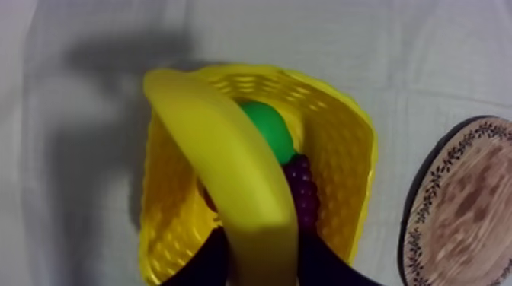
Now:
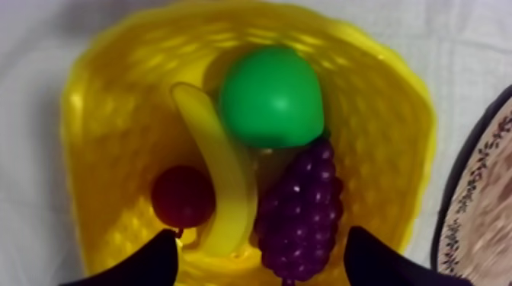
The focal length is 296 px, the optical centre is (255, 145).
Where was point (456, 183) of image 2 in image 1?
[414, 198]
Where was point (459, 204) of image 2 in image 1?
[418, 215]
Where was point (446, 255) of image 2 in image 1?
[410, 259]
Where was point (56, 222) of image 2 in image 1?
[95, 215]
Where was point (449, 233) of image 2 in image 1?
[411, 239]
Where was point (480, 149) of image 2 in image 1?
[432, 172]
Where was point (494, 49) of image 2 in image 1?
[443, 95]
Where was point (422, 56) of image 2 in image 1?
[383, 103]
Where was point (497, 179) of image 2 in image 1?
[452, 198]
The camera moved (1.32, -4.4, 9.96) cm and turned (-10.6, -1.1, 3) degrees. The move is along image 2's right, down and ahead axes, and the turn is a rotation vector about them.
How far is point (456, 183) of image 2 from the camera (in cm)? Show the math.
Same point in image 1: (414, 198)
Lens distortion: too large to triangulate
Depth by eye ~ 25.7 cm
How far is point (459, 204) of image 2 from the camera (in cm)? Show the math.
Same point in image 1: (418, 215)
Lens distortion: too large to triangulate
Depth by eye ~ 25.3 cm
